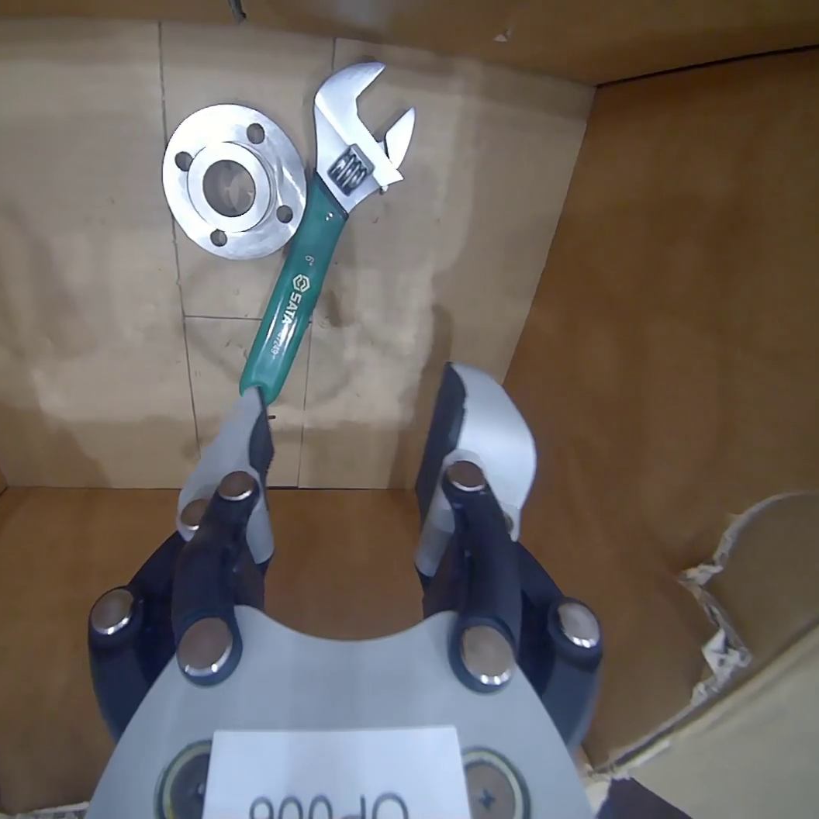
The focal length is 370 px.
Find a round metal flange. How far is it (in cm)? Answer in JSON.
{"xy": [222, 149], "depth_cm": 13.3}
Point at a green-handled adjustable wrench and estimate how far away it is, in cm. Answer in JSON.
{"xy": [356, 166], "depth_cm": 14.1}
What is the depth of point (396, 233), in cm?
16.4
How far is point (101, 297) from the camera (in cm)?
16.5
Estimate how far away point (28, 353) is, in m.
0.174
